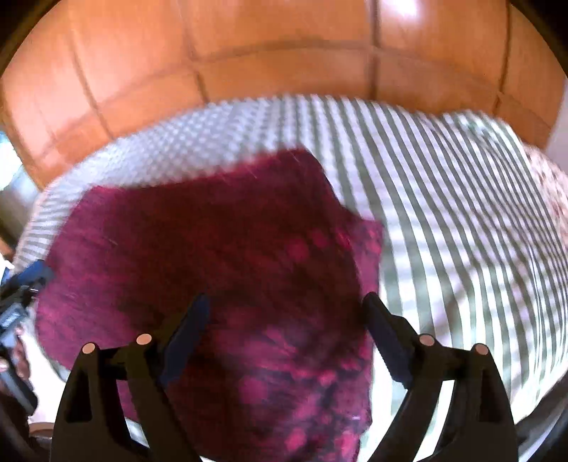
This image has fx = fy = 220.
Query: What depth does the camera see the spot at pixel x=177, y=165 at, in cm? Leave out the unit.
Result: 35.8
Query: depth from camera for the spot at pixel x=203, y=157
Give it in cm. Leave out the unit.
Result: 35.6
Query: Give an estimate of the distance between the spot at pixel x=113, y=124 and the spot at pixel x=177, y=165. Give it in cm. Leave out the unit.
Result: 43.2
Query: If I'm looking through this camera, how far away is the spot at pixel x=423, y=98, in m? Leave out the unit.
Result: 0.394
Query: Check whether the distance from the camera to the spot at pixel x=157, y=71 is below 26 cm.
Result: No.
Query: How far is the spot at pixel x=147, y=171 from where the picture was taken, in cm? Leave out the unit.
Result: 37.3
